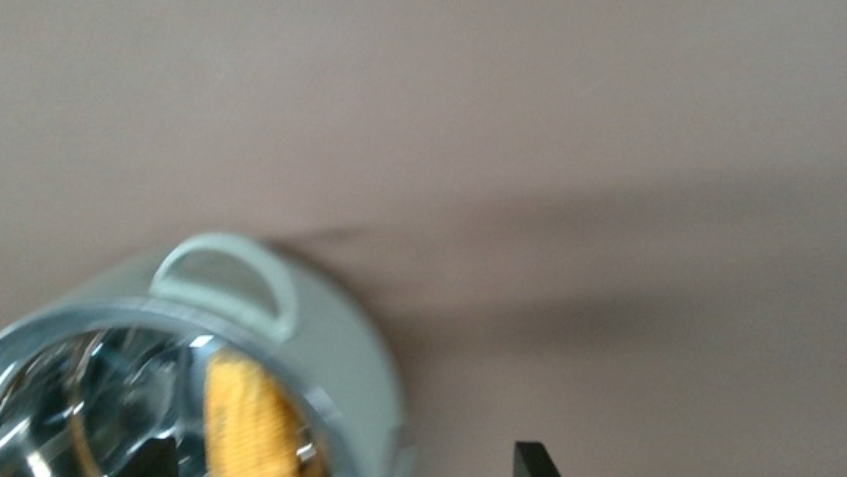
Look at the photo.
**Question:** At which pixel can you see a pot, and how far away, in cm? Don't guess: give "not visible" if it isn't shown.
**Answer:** 356,341, 36 centimetres

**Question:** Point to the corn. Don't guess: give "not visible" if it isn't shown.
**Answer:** 253,467

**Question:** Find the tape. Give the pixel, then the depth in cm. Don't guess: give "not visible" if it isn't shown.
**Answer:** not visible

